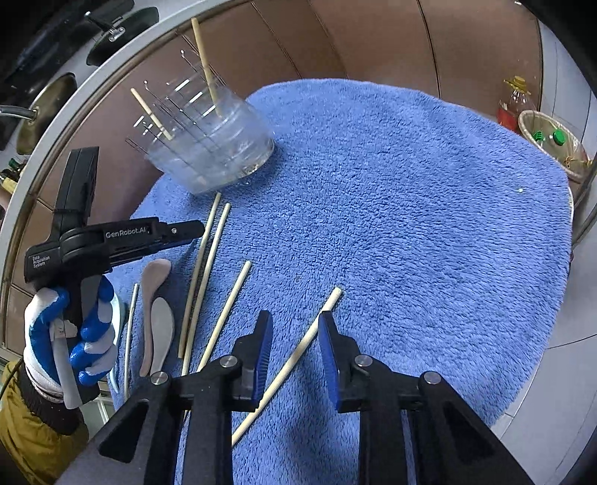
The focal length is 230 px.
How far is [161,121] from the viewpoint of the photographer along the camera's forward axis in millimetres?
182

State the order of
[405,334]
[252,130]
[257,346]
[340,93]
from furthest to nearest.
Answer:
[340,93], [252,130], [405,334], [257,346]

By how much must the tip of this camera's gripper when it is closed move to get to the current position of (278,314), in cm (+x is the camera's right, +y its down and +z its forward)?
(-1.3, 0.4, 3.7)

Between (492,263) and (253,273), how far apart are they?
185mm

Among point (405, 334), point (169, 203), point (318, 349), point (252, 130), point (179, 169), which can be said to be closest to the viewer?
point (405, 334)

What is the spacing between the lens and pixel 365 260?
15.4 cm

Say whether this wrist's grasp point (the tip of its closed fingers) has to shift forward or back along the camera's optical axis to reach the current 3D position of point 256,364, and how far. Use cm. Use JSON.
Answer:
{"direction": "back", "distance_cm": 5.0}

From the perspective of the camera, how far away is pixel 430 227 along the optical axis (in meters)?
0.141

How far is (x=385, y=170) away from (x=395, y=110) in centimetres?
10.2

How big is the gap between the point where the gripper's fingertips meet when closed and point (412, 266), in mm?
83

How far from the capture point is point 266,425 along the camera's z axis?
0.131 meters

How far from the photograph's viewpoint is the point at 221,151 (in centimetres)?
20.7

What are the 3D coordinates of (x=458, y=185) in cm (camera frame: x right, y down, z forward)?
(12.8, -5.8, 14.1)

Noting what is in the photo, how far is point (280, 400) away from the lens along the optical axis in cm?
13.6

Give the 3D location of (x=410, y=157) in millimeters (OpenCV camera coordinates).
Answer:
(102, -91, 171)

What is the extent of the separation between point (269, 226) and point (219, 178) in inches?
3.81

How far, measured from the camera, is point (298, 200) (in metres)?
0.204

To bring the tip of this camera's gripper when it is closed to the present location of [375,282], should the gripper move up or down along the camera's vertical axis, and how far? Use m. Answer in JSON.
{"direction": "up", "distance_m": 0.021}

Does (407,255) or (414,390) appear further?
(407,255)

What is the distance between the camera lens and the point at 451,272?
12.3 centimetres

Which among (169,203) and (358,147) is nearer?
(358,147)

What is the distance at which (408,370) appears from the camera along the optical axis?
0.112 metres

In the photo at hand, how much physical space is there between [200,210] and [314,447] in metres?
0.282

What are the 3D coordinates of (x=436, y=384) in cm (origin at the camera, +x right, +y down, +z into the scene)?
(4.9, 4.3, 6.0)

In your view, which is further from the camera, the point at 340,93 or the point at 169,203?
the point at 169,203

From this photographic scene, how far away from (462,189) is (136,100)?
2.183 ft

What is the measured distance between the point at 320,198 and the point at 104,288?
204 mm
